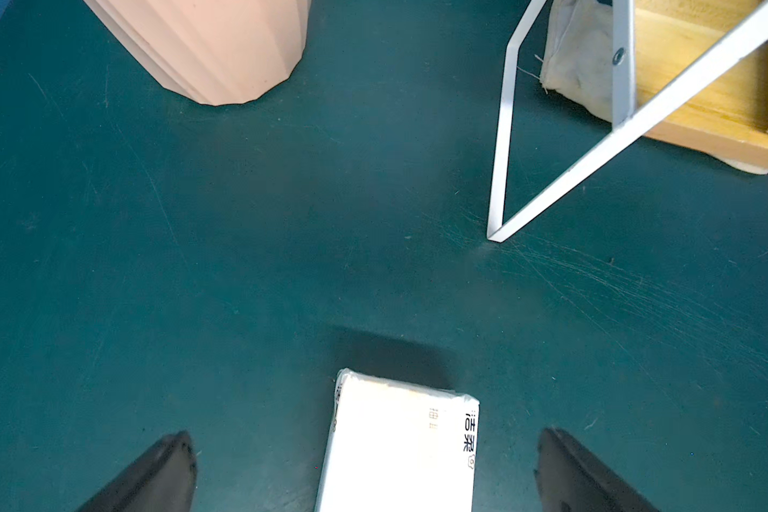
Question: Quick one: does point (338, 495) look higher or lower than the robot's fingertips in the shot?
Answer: lower

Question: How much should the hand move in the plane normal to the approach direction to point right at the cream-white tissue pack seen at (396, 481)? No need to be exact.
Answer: 2 centimeters right / 13 centimeters down

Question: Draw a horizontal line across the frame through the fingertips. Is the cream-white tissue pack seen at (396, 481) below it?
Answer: yes

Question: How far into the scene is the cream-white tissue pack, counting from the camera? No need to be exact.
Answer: about 21 centimeters

